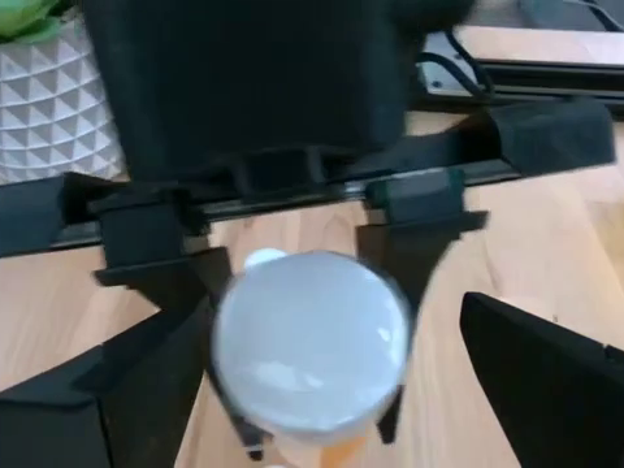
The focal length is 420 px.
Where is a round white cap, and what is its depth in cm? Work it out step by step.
Location: (311, 338)
Edges: (216, 321), (404, 368)
Size in pixels = sqrt((404 - 216)**2 + (368 - 321)**2) = 194 px
True size ~ 4.4 cm
Distance = focal length * true size / size in pixels = 420 * 4.4 / 194 = 9.5 cm
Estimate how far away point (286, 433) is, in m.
0.086
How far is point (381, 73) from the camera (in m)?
0.062
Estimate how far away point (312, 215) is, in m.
0.334
